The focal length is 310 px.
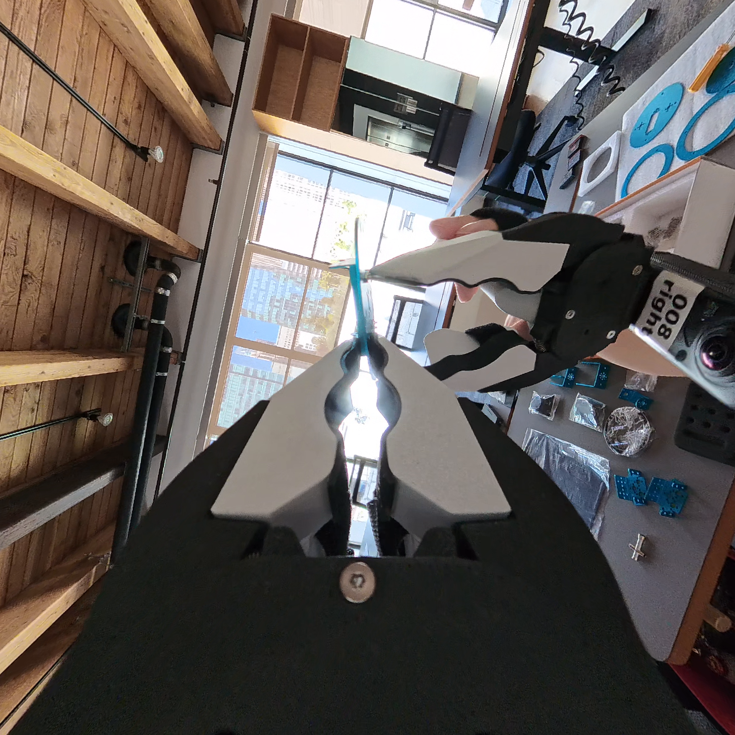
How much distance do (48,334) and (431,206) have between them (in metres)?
4.089

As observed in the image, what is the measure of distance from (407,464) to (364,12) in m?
5.427

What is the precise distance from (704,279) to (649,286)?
0.030 m

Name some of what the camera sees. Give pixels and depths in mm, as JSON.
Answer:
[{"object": "small stub", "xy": [343, 263], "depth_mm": 133}, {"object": "grey table", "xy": [656, 537], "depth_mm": 517}]

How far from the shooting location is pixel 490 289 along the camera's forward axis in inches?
7.49

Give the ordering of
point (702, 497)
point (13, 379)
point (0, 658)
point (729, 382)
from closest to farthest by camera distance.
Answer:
point (729, 382), point (702, 497), point (13, 379), point (0, 658)

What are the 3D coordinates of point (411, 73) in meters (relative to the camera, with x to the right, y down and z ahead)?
(0.464, -3.113, 3.268)

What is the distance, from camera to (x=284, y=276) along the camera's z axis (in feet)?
12.917

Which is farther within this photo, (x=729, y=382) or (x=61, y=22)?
(x=61, y=22)

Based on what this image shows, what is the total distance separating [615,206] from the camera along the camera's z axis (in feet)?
2.216

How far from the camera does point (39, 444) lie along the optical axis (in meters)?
2.425

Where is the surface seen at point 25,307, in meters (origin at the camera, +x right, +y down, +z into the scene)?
(-2.311, -0.402, 2.083)

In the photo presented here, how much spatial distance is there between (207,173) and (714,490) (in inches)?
176.71

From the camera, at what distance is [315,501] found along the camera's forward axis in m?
0.069

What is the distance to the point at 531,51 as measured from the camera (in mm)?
1754

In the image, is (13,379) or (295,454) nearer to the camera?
(295,454)

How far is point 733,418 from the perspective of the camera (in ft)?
1.449

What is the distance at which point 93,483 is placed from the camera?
261.1 centimetres
